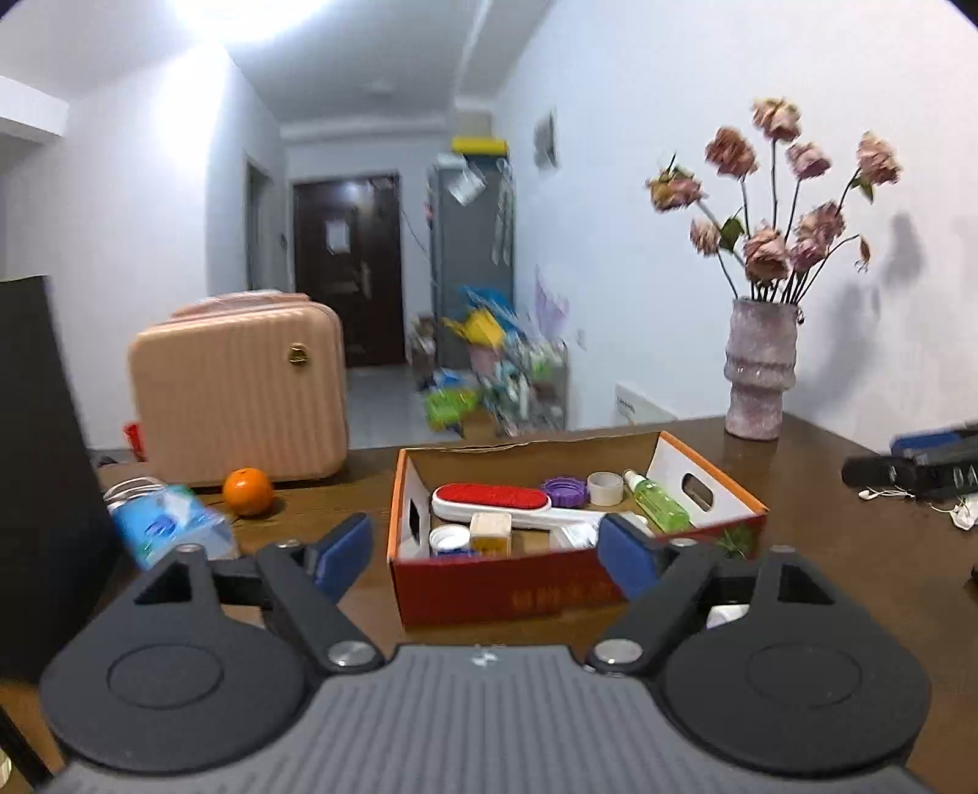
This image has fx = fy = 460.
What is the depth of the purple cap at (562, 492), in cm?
53.7
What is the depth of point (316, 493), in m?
0.566
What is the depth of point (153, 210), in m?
2.064
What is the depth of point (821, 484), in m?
0.522
